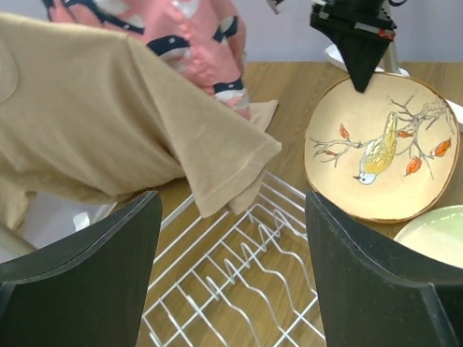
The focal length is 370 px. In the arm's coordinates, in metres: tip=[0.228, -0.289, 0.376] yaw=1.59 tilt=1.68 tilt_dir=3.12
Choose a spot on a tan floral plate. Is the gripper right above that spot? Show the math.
Tan floral plate: pixel (383, 144)
Where the gripper would land: below the picture
Gap right in the picture ≈ 0.104 m
Gap up in the picture ≈ 0.273 m
Picture right, in the arm's axes = (cos(yaw), sin(yaw)) = (cos(1.59), sin(1.59)) = (-0.019, 1.000)
Picture up, in the arm's axes = (-sin(yaw), cos(yaw)) = (-1.000, -0.019)
Move = gap right * picture right + gap up * picture up = 0.104 * (-0.019, 1.000) + 0.273 * (-1.000, -0.019) = (-0.275, 0.099) m
Goal = tip + move = (0.228, -0.289) + (-0.275, 0.099) = (-0.047, -0.190) m
Length of the move = sqrt((-0.275)^2 + 0.099^2) = 0.292 m
Lined up (within 0.02 m)? 0.292 >= 0.02, so no
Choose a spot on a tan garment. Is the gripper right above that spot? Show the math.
Tan garment: pixel (67, 111)
Where the gripper would land: below the picture
Gap right in the picture ≈ -0.235 m
Gap up in the picture ≈ 0.244 m
Picture right, in the arm's axes = (cos(yaw), sin(yaw)) = (cos(1.59), sin(1.59)) = (-0.019, 1.000)
Picture up, in the arm's axes = (-sin(yaw), cos(yaw)) = (-1.000, -0.019)
Move = gap right * picture right + gap up * picture up = -0.235 * (-0.019, 1.000) + 0.244 * (-1.000, -0.019) = (-0.240, -0.240) m
Goal = tip + move = (0.228, -0.289) + (-0.240, -0.240) = (-0.012, -0.529) m
Length of the move = sqrt((-0.240)^2 + (-0.240)^2) = 0.339 m
Lined up (within 0.02 m)? 0.339 >= 0.02, so no
